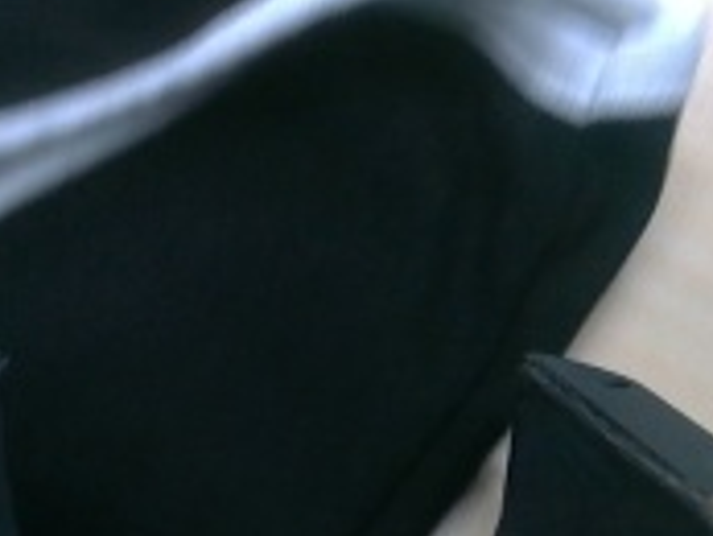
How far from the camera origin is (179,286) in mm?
117

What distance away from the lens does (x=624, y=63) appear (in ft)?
0.517

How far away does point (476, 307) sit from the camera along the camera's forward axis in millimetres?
119

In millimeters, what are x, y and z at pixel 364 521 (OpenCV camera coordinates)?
(1, 28, 98)

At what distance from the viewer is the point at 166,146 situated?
137 mm

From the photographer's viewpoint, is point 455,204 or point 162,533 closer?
point 162,533

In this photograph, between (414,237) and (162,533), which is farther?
(414,237)

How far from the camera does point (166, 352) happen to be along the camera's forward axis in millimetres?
109

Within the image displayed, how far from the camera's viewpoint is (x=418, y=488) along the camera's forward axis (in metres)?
0.101

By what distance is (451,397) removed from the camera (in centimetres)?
10.8

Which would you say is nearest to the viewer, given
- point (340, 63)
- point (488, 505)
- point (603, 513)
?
point (603, 513)

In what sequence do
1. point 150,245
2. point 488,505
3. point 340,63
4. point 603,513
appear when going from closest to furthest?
point 603,513 → point 488,505 → point 150,245 → point 340,63

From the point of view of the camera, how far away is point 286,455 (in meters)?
0.101

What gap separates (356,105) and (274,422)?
6.2 cm

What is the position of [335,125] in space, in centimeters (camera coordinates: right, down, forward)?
(-0.4, -2.2, 14.3)

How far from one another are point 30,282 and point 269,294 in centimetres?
3.2

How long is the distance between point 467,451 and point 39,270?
0.199ft

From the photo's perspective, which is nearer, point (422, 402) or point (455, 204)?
point (422, 402)

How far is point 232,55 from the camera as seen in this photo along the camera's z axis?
150mm

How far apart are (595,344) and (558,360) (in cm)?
2.6

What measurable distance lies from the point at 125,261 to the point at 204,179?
0.065 feet

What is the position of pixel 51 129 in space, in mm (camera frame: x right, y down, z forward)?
(-47, -22, 135)
